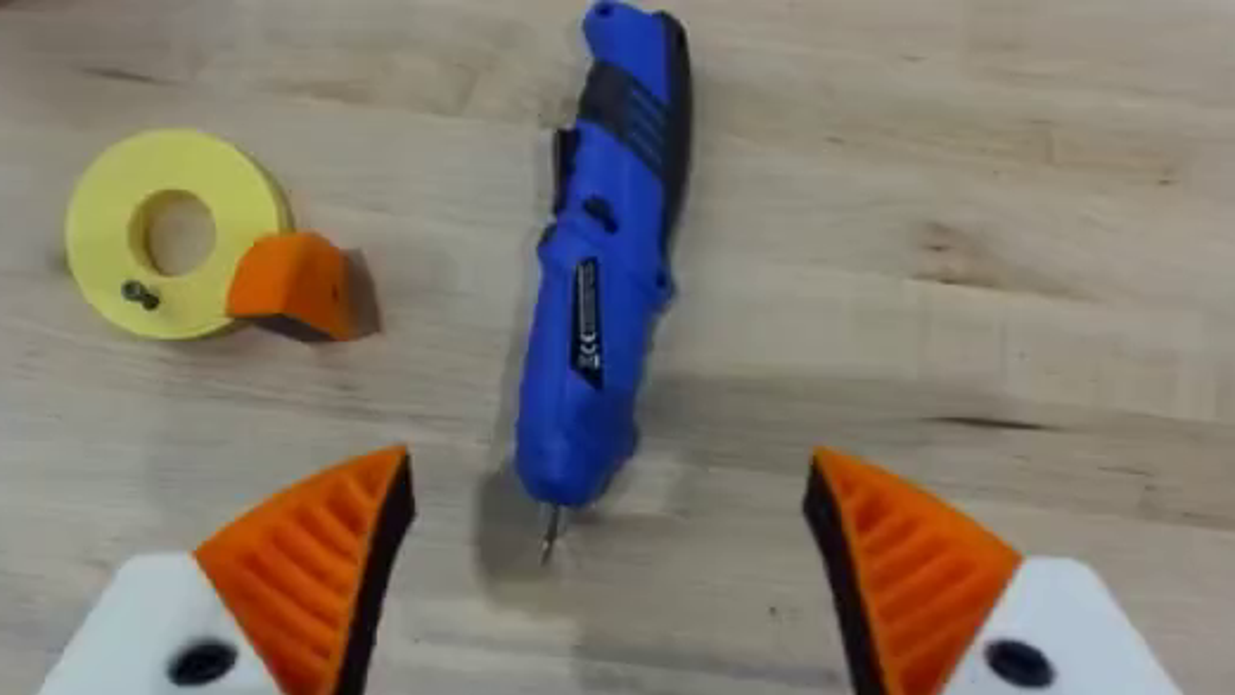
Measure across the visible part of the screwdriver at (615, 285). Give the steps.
True span ≈ 5.3 cm
Endpoints: (542, 276), (671, 293)
Apparent span = √((671 − 542)² + (293 − 276)²) = 130 px
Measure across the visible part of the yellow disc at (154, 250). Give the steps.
True span ≈ 8.8 cm
Endpoints: (112, 322), (221, 141)
Apparent span = √((221 − 112)² + (322 − 141)²) = 211 px
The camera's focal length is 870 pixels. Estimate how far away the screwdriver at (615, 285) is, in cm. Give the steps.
Distance = focal length × true span / apparent span = 870 × 5.3 / 130 = 35.5 cm
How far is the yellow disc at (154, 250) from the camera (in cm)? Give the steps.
Distance = focal length × true span / apparent span = 870 × 8.8 / 211 = 36.3 cm
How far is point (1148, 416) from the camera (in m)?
0.38
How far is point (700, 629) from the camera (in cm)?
37.6
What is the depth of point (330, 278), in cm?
34.6
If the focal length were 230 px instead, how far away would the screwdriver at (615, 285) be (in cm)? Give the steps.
Distance = focal length × true span / apparent span = 230 × 5.3 / 130 = 9.4 cm
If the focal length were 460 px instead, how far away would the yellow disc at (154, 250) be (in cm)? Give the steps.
Distance = focal length × true span / apparent span = 460 × 8.8 / 211 = 19.2 cm
